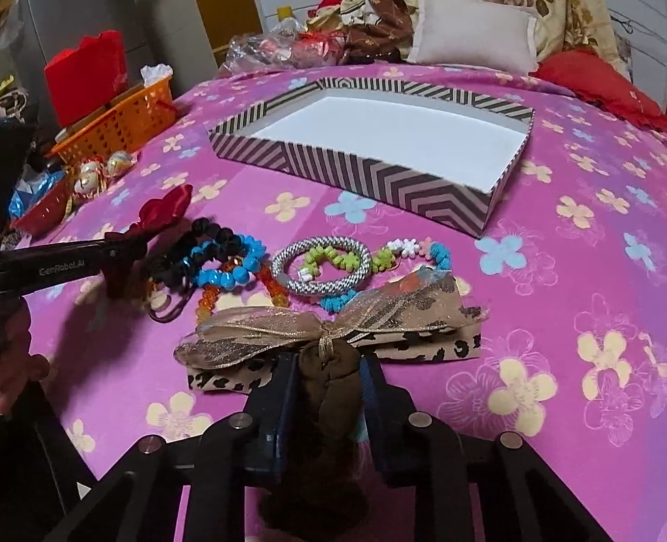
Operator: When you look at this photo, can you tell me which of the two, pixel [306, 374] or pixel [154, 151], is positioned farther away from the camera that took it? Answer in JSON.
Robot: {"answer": "pixel [154, 151]"}
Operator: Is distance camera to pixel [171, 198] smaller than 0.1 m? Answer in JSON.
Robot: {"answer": false}
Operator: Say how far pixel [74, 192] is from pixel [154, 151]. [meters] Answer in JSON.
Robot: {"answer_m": 0.17}
